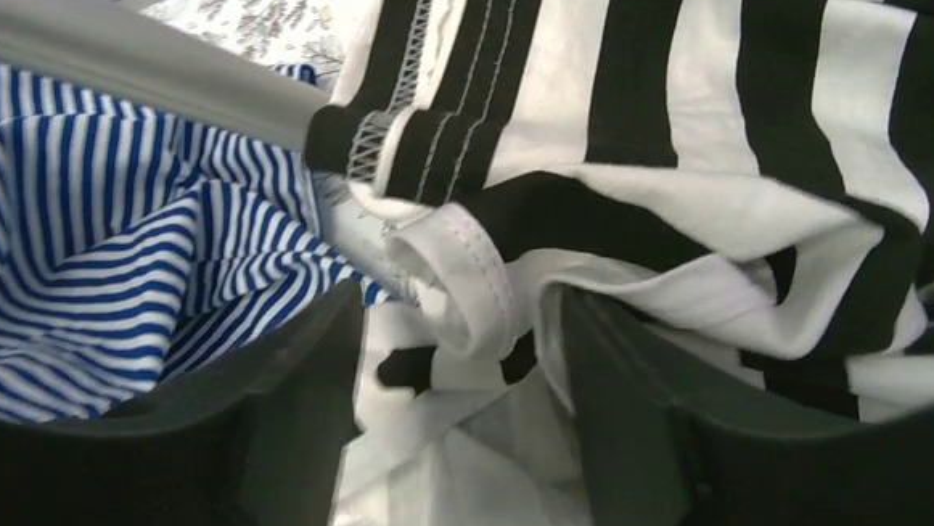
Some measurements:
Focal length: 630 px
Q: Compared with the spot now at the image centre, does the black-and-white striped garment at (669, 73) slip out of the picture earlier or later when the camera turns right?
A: later
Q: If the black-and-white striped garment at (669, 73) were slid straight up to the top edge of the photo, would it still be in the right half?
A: yes
